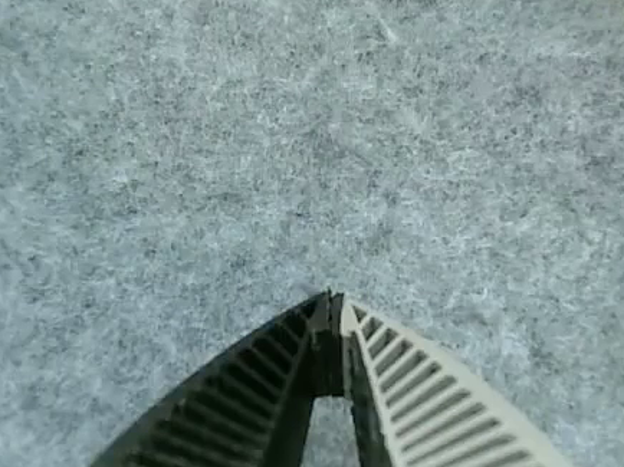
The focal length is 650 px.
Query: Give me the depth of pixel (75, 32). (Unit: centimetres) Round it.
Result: 14 cm
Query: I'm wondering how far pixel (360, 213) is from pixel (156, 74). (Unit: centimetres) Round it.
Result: 5 cm
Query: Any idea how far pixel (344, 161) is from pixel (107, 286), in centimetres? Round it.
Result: 5 cm
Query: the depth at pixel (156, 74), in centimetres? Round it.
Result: 14 cm
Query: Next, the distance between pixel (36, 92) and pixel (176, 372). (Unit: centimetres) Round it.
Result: 7 cm
